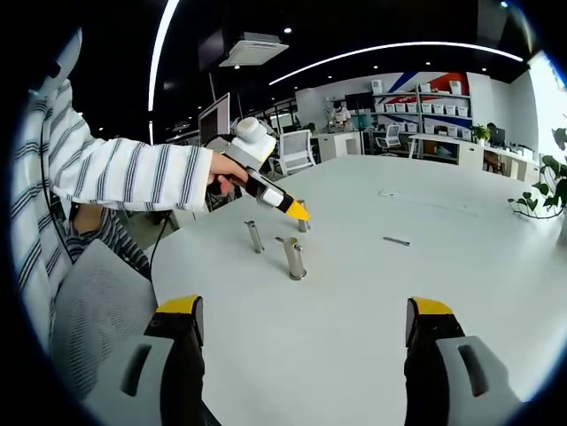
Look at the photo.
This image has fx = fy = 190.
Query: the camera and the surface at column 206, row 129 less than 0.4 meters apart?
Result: No.
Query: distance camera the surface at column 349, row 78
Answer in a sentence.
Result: In camera coordinates, the surface at column 349, row 78 has a depth of 4.33 meters.
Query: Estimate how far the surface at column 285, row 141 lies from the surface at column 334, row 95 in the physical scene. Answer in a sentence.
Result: The direct distance between the surface at column 334, row 95 and the surface at column 285, row 141 works out to 4.24 meters.
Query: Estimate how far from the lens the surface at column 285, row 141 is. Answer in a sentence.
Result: The camera sees the surface at column 285, row 141 at a depth of 2.19 meters.
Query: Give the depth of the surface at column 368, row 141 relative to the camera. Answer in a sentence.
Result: From where the picture was taken, the surface at column 368, row 141 is about 4.44 meters away.
